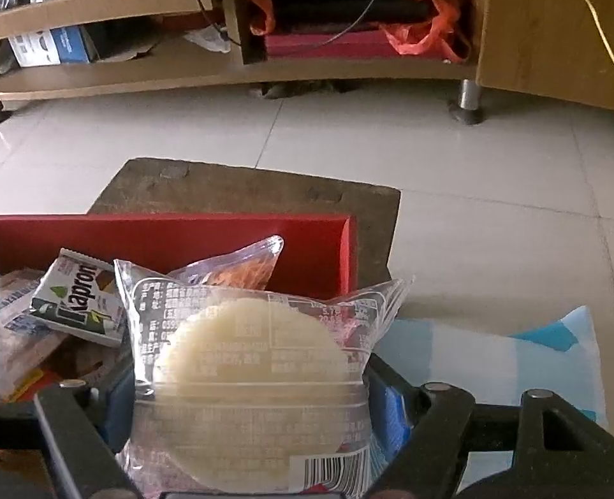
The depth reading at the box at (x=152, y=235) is 10.8 inches.
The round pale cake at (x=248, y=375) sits 4.4 inches from the camera.
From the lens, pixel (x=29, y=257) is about 11.6 inches away.
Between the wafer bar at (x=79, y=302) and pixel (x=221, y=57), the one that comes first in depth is the wafer bar at (x=79, y=302).
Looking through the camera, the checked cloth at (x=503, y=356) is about 10.4 inches away.
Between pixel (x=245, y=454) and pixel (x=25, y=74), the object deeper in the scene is pixel (x=25, y=74).
